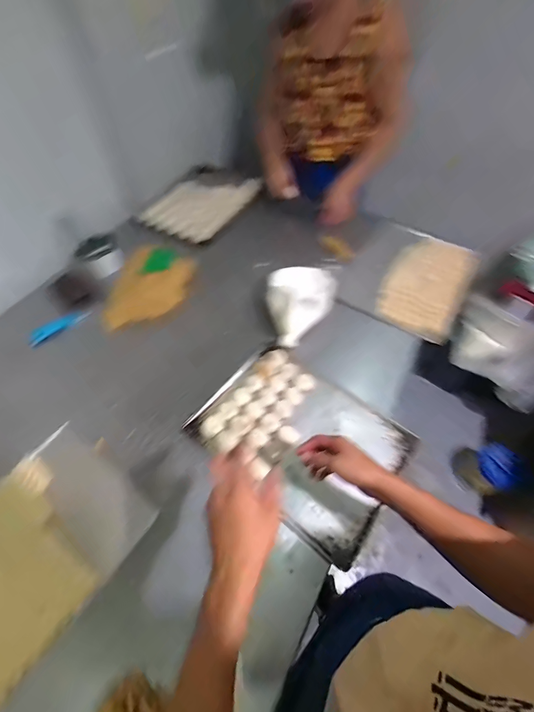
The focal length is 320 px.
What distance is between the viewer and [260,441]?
0.756m

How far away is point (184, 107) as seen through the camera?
1.320 meters

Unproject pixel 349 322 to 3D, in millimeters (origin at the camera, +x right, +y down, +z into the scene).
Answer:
(449, -182, 1757)

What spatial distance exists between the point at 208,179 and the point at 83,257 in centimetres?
70.3

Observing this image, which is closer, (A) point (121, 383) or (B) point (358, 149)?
(A) point (121, 383)

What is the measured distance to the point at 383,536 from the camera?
1.400 m

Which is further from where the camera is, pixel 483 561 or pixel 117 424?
pixel 117 424

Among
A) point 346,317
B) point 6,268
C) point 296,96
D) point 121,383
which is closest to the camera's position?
point 121,383

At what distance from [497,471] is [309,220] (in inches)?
54.50

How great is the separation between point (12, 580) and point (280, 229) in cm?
157.9

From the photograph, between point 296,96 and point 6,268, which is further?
point 296,96

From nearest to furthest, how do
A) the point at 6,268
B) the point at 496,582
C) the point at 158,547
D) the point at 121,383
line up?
the point at 496,582
the point at 158,547
the point at 121,383
the point at 6,268

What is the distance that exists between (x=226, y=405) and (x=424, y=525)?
19.65 inches

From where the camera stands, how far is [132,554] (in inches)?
28.36

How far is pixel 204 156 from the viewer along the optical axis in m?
1.449

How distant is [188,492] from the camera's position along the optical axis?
0.817m

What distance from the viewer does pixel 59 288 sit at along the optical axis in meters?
1.014

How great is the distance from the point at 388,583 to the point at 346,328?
124.7 cm

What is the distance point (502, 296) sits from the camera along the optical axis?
1449mm

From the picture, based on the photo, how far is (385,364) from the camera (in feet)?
5.980

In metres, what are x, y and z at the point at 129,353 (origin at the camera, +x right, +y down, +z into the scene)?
(-0.363, -0.006, 0.846)

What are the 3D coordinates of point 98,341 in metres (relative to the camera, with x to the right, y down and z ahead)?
(-0.438, -0.038, 0.831)

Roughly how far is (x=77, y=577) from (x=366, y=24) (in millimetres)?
1748
